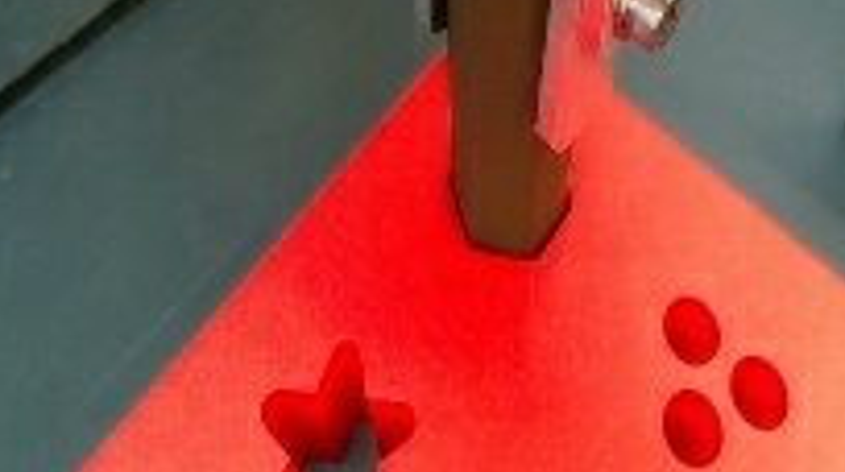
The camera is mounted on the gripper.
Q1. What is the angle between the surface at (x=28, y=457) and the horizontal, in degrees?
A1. 0

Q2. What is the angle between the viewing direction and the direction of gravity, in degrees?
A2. 28

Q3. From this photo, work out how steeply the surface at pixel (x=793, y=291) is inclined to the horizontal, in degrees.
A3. 3

